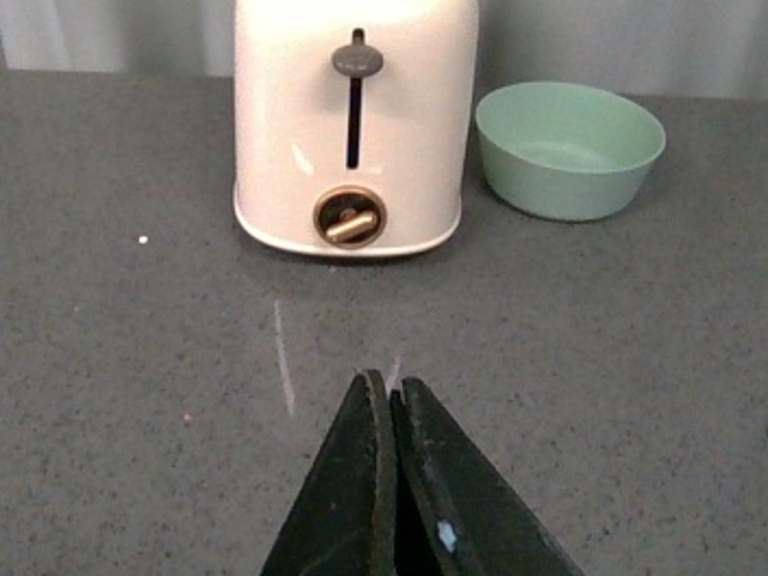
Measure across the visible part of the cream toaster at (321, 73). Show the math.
Physical size: about 12.4 cm
Opposite edges: (236, 73), (473, 73)
Apparent size = 473 - 236 = 237 px
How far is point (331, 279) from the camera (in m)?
0.501
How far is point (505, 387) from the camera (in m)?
0.427
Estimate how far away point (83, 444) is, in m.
0.395
